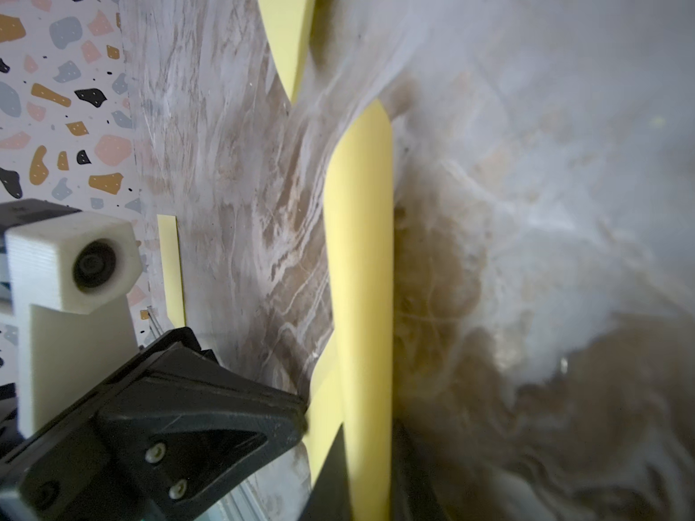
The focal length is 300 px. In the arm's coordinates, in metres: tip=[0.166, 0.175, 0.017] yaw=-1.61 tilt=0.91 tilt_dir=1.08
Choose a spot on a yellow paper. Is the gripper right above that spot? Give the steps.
Yellow paper: at (174, 270)
Going straight down, the gripper lands at: (390, 427)
Offset right in the image ≈ -0.371 m
Offset up in the image ≈ 0.011 m
Image right, in the arm's axes = (cos(yaw), sin(yaw)) = (cos(-1.61), sin(-1.61)) = (-0.039, -0.999)
Image up, in the arm's axes = (-sin(yaw), cos(yaw)) = (0.999, -0.039)
Move = offset right × image right + offset up × image up = -0.371 × (-0.039, -0.999) + 0.011 × (0.999, -0.039) = (0.025, 0.370) m
New position = tip + move = (0.166, 0.175) + (0.025, 0.370) = (0.191, 0.545) m
Distance to move = √(0.025² + 0.370²) = 0.371 m
Lined up (within 0.02 m)? 0.371 ≥ 0.02, so no
